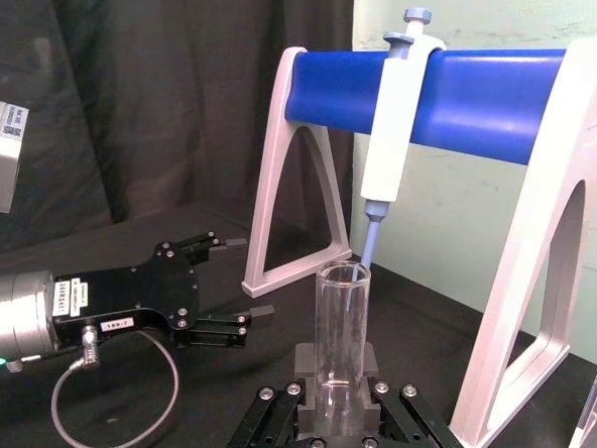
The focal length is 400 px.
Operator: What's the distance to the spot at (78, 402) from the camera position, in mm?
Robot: It's about 340 millimeters away.
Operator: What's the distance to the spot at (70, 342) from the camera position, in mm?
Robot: It's about 272 millimeters away.
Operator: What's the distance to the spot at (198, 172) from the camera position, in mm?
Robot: It's about 762 millimeters away.
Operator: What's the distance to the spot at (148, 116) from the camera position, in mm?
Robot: It's about 673 millimeters away.
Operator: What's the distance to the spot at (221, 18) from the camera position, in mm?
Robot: It's about 675 millimeters away.
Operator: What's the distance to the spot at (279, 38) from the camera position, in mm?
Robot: It's about 727 millimeters away.
